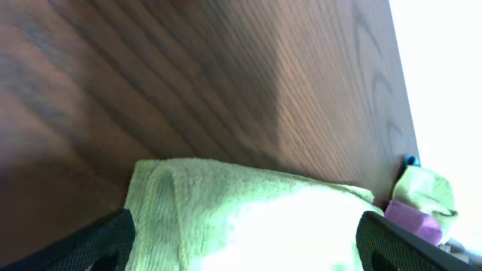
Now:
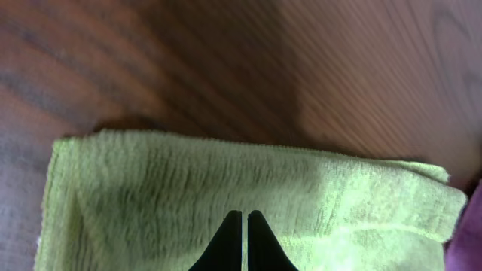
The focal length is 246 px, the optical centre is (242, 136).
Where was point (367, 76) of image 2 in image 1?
[331, 120]
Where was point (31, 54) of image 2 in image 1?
[129, 92]
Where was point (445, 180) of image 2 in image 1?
[371, 200]
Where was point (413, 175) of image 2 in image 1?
[353, 196]
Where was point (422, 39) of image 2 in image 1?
[366, 95]
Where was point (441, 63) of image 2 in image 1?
[375, 113]
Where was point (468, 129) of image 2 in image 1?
[386, 162]
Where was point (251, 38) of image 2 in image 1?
[266, 89]
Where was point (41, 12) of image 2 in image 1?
[140, 61]
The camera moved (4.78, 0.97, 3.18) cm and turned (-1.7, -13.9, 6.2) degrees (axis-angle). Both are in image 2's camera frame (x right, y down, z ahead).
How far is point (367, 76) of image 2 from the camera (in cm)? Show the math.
Same point in image 1: (331, 120)
Lens distortion: small
With the camera's turn undone = (331, 120) rotated by (1.7, 13.9, -6.2) degrees = (404, 96)
Disparity in x = 404 - 367 = 37 px
Pixels from centre = 404 - 242 = 162 px
Depth = (focal length * move right - pixels from centre * move ahead) / disparity = (246 * 4.78 - 162 * 3.18) / 37 = (1175.88 - 515.16) / 37 = 660.72 / 37 = 17.9 cm
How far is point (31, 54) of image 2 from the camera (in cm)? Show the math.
Same point in image 1: (129, 92)
Lens distortion: small
With the camera's turn undone = (129, 92) rotated by (1.7, 13.9, -6.2) degrees = (191, 97)
Disparity in x = 191 - 31 = 160 px
Pixels from centre = 191 - 242 = -51 px
Depth = (focal length * move right - pixels from centre * move ahead) / disparity = (246 * 4.78 - (-51) * 3.18) / 160 = (1175.88 - (-162.18)) / 160 = 1338.06 / 160 = 8.4 cm
